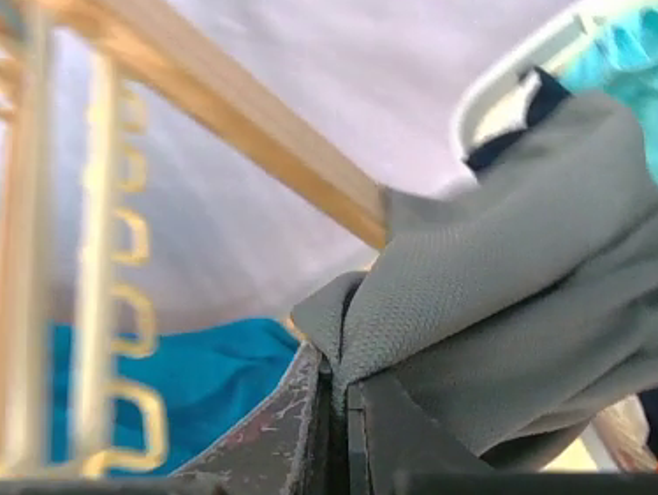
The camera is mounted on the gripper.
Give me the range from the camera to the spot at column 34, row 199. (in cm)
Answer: 24.9 centimeters
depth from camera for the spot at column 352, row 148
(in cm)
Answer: 67.4 centimeters
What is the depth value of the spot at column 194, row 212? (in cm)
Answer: 69.2 centimeters
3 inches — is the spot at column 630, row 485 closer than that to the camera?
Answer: yep
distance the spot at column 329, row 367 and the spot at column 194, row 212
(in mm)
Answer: 589 millimeters
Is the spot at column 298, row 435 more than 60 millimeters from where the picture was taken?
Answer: yep
